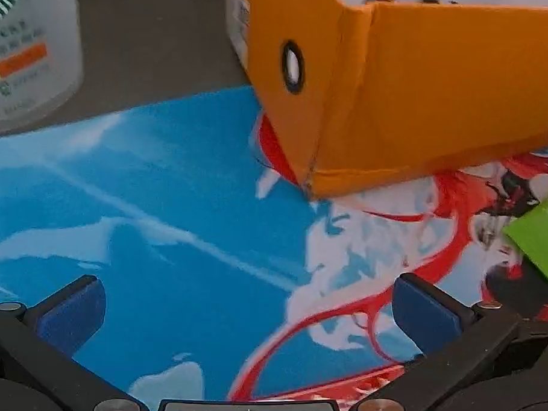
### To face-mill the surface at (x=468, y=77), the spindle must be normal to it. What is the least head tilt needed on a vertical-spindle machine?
~90°

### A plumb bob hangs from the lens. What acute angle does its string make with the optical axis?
~42°

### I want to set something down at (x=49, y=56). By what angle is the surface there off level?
~85°

